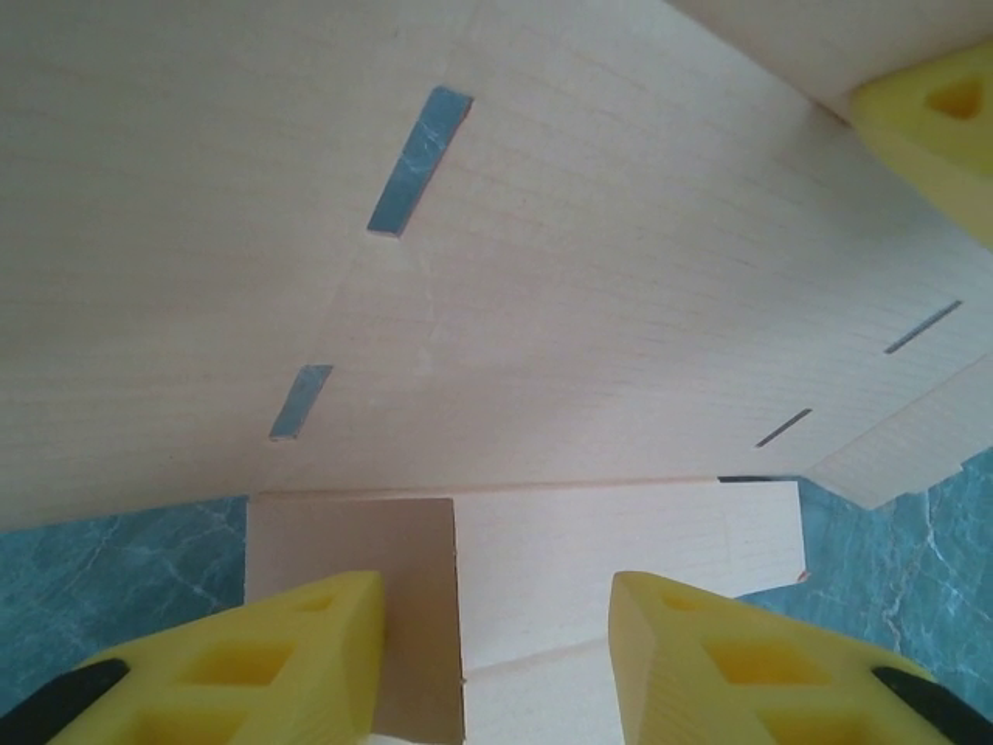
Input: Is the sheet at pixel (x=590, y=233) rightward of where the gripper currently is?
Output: yes
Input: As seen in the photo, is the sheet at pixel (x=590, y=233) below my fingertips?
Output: No.
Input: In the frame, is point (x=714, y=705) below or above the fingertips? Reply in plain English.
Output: Point (x=714, y=705) appears below the fingertips in the frame.
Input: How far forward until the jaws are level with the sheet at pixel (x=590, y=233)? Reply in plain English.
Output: Measured along the approach axis, the fingertips are short of the sheet at pixel (x=590, y=233) by 21 millimetres.
